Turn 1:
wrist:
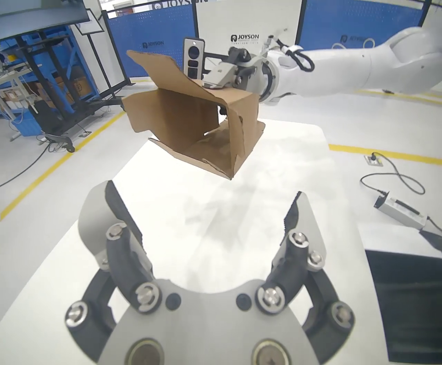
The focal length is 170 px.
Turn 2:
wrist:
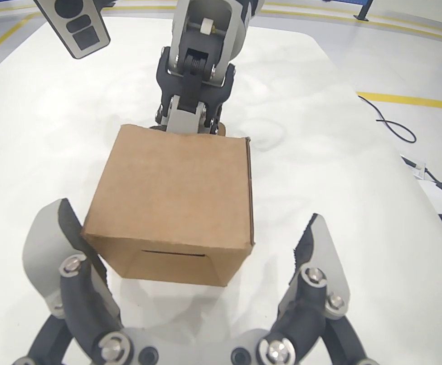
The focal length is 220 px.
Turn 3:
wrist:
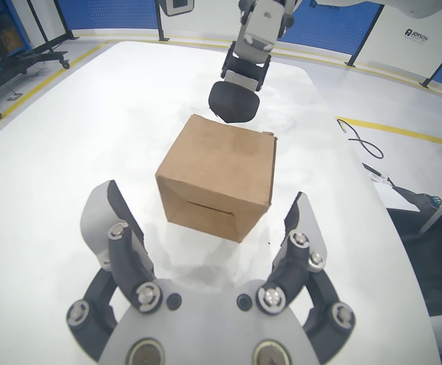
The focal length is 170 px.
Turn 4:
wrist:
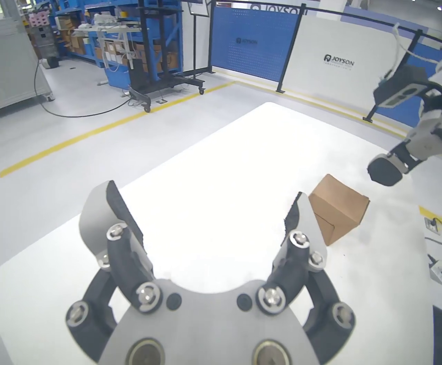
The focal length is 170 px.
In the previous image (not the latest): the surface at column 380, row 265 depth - 6.6 in
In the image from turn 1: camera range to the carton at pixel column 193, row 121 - 8.8 in
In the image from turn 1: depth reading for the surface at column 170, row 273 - 11.2 in
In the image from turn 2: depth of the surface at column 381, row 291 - 6.9 in
